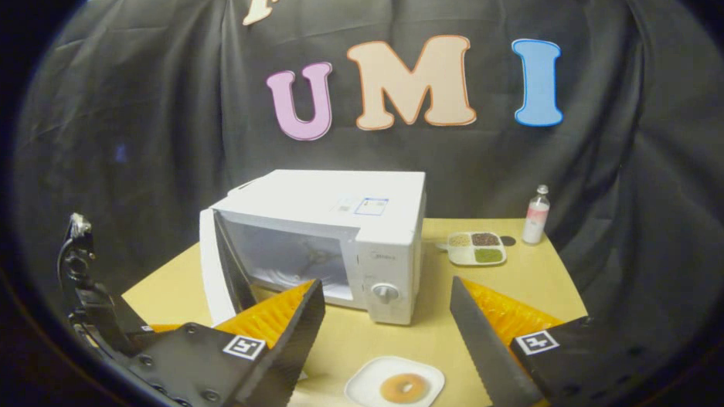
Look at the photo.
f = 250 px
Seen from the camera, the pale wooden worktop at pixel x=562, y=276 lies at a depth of 16 inches.
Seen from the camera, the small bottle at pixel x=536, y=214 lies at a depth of 20 inches.
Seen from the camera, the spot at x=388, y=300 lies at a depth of 14 inches.
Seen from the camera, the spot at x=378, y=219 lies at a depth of 14 inches.
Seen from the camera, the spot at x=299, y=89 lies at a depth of 28 inches.
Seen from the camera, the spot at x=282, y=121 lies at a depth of 31 inches.
